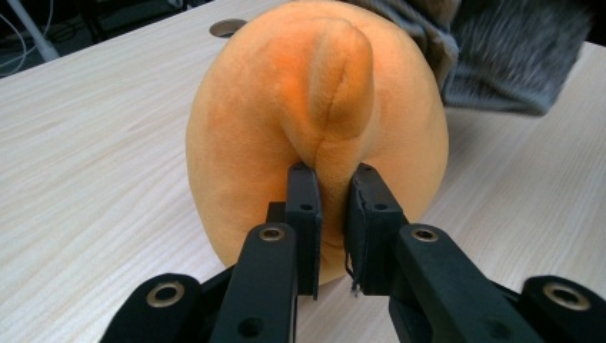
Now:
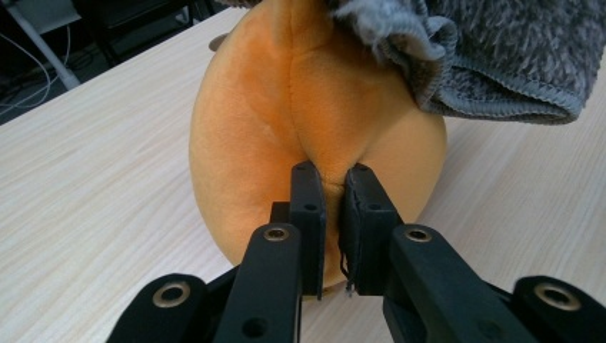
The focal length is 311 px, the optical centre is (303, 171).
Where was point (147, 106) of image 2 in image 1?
[141, 84]
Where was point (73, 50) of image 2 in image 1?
[55, 21]
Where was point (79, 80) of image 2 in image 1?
[58, 53]
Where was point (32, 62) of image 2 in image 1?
[8, 28]
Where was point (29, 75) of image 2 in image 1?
[3, 41]
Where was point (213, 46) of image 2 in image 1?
[215, 31]
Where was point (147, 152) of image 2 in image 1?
[139, 131]
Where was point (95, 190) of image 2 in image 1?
[79, 166]
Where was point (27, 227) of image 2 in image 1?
[0, 199]
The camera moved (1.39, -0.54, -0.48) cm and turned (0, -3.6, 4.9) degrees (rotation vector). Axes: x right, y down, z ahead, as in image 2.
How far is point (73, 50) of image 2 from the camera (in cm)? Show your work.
Same point in image 1: (55, 21)
Lens distortion: small
With the camera's turn undone = (55, 21) rotated by (0, 3.6, -4.9) degrees = (74, 48)
Parallax in y = 48 - 50 = -2 px, too small to triangulate
Estimated depth ≈ 175.9 cm
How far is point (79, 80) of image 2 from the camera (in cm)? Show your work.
Same point in image 1: (58, 53)
Lens distortion: small
With the camera's turn undone = (58, 53) rotated by (0, 3.6, -4.9) degrees = (80, 78)
Parallax in y = 78 - 80 = -2 px, too small to triangulate
Estimated depth ≈ 163.3 cm
